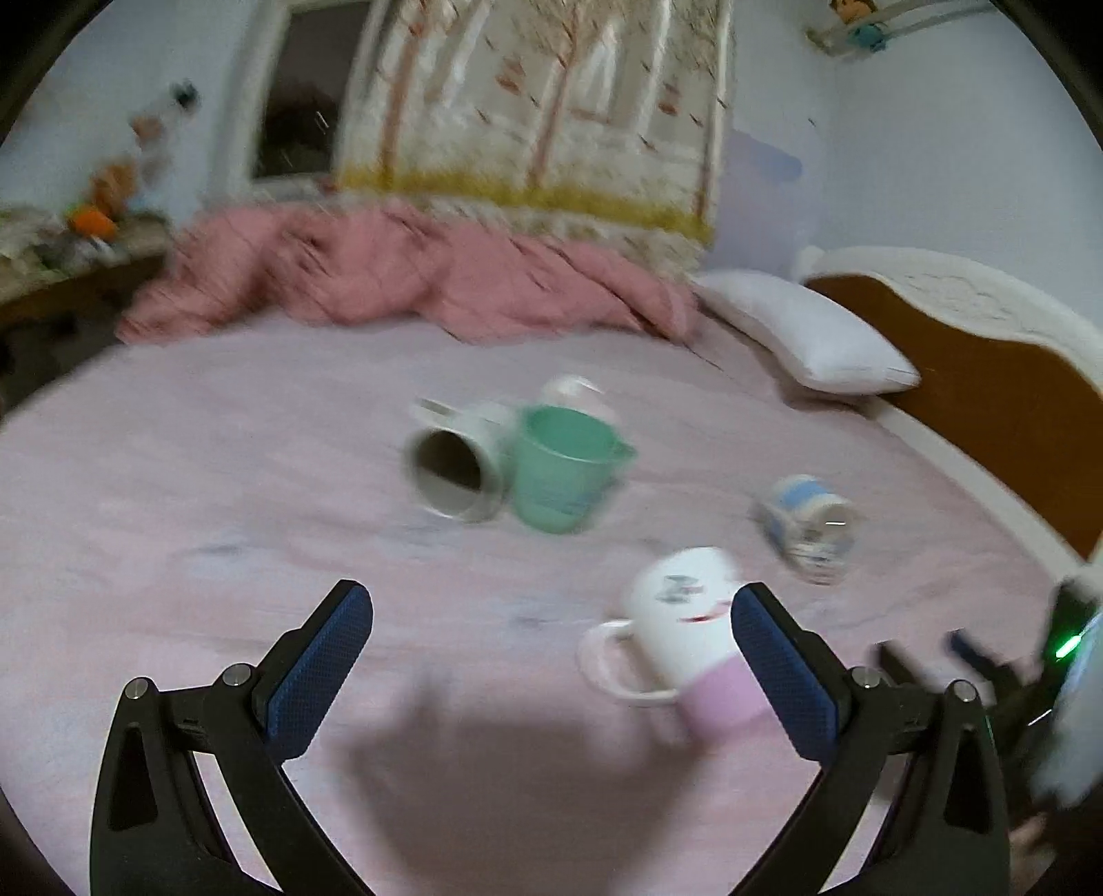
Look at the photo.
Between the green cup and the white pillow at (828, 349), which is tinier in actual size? The green cup
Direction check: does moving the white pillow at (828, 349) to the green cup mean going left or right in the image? Left
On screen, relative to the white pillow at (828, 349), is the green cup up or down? Down
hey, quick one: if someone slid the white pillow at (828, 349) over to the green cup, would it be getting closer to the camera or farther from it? Closer
